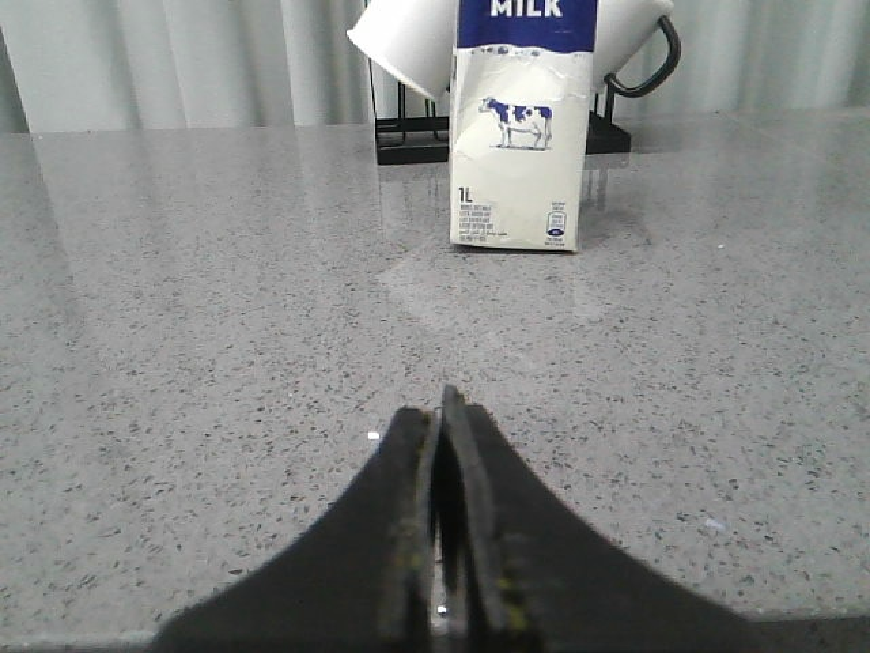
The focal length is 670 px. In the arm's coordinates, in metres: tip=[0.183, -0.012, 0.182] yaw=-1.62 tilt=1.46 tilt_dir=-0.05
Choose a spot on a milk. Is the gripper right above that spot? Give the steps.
Milk: at (524, 128)
Going straight down, the gripper lands: below the image
Gap right in the image ≈ 0.050 m
Gap up in the image ≈ 0.267 m
Image right, in the arm's axes = (cos(yaw), sin(yaw)) = (cos(-1.62), sin(-1.62)) = (-0.049, -0.999)
Image up, in the arm's axes = (-sin(yaw), cos(yaw)) = (0.999, -0.049)
Move = gap right × image right + gap up × image up = 0.050 × (-0.049, -0.999) + 0.267 × (0.999, -0.049) = (0.264, -0.063) m
Target = tip + move = (0.183, -0.012) + (0.264, -0.063) = (0.447, -0.075) m
Distance to move = √(0.264² + (-0.063)²) = 0.271 m
Lined up (within 0.02 m)? 0.271 ≥ 0.02, so no
